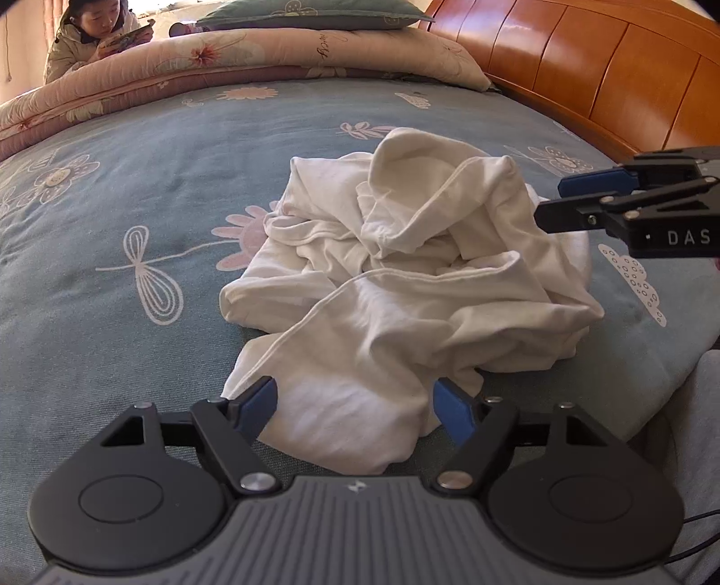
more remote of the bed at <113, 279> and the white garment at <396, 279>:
The bed.
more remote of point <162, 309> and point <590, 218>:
Point <162, 309>.
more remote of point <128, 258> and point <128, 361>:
Point <128, 258>.
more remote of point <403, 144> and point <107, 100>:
Point <107, 100>.
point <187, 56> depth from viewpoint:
600 mm.
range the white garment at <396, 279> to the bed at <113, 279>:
222 mm.
